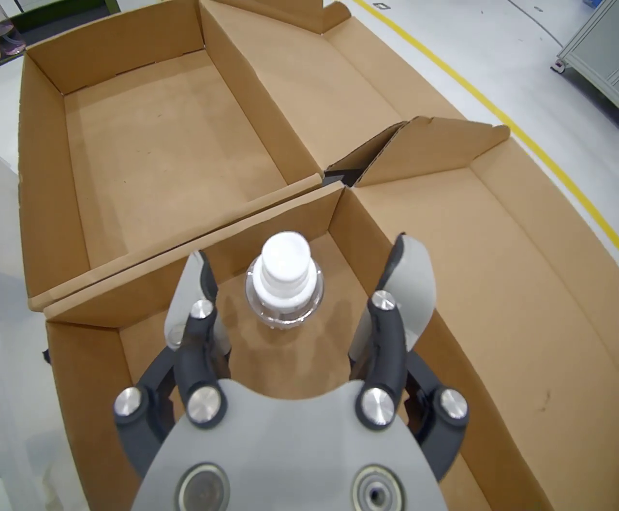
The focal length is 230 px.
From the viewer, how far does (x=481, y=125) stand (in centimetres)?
20.7

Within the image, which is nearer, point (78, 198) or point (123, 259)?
point (123, 259)

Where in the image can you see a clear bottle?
(286, 285)

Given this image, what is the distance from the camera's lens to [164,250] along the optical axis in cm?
14.9

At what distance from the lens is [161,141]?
0.857 feet

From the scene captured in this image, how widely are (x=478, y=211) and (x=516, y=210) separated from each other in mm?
75

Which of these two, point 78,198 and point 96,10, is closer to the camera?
point 78,198

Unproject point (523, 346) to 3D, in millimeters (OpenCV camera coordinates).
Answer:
(164, 72, 154)

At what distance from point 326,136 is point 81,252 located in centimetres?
24.2

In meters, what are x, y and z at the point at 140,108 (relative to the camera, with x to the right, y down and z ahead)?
(-0.195, -0.173, 0.277)

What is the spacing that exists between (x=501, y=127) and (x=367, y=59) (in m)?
0.23

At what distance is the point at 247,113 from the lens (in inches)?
10.63

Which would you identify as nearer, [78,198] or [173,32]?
[78,198]

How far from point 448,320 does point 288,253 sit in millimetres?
128

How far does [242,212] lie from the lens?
0.16 m

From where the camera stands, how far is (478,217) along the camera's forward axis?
0.22 m

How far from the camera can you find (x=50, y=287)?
0.15m

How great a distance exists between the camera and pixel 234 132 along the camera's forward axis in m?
0.27
